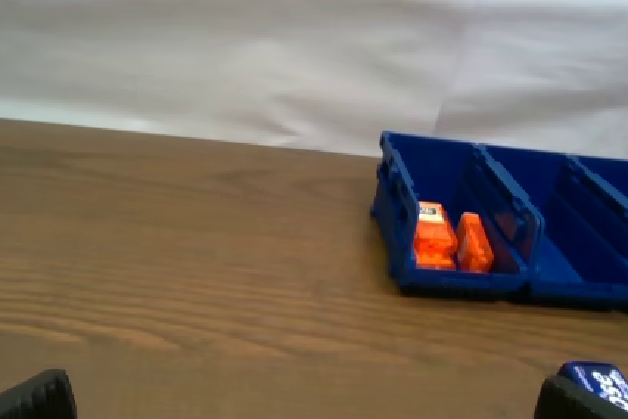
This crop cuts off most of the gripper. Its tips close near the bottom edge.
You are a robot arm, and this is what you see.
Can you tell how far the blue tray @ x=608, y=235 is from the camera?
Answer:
The camera's distance to the blue tray @ x=608, y=235 comes out to 42.4 centimetres.
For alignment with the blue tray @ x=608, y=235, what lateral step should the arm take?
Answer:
Measured left/right from the fingertips, the blue tray @ x=608, y=235 sits 25.9 centimetres right.
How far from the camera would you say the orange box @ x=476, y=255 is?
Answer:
From the look of it, the orange box @ x=476, y=255 is 41.2 centimetres from the camera.
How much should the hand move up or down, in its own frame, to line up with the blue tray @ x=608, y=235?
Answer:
The TCP, moving up or down in the tool frame to center on the blue tray @ x=608, y=235, needs to go 12.2 centimetres down.
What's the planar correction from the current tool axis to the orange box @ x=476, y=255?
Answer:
Aligning the claw with the orange box @ x=476, y=255 in the end effector's frame takes 13.8 centimetres right and 13.2 centimetres down.
